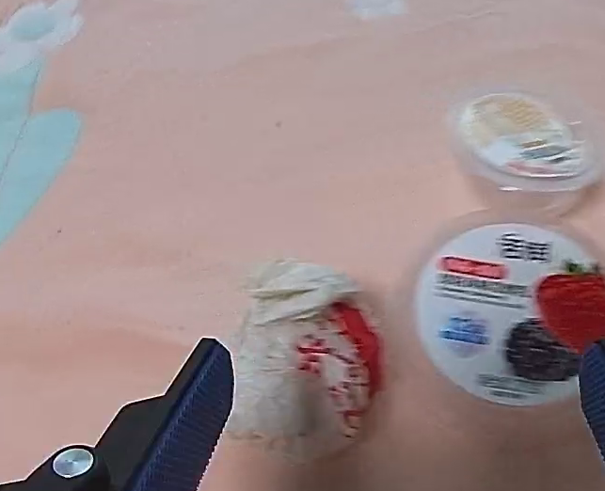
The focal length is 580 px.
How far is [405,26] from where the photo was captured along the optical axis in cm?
32.2

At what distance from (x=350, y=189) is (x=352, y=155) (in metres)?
0.020

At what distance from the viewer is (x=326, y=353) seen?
0.531 ft

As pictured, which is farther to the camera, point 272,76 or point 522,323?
point 272,76

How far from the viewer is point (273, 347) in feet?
0.544

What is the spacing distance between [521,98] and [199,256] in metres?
0.157

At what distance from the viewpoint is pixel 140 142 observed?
0.292m

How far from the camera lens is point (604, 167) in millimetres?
244

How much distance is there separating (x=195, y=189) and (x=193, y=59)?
0.335 ft

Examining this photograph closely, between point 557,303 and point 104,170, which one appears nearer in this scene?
point 557,303

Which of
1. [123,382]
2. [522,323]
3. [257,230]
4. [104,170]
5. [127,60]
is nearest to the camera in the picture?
[522,323]

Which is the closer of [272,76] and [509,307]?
[509,307]

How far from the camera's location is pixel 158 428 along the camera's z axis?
0.296 ft

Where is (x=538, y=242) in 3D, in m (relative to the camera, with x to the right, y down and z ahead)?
(0.089, 0.000, 0.207)

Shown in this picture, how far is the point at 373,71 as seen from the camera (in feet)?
0.988

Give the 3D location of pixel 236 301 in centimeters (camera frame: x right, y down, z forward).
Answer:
(-2.7, 2.2, 23.2)

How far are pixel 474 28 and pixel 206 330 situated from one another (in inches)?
9.07

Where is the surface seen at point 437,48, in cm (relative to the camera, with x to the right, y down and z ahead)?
(7.4, -11.1, 30.7)

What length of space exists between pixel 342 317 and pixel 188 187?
124mm

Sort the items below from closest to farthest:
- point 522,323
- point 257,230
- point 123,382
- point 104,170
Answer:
point 522,323 → point 123,382 → point 257,230 → point 104,170

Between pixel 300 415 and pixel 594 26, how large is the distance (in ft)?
0.964

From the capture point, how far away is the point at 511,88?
0.922ft

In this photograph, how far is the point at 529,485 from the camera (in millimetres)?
173
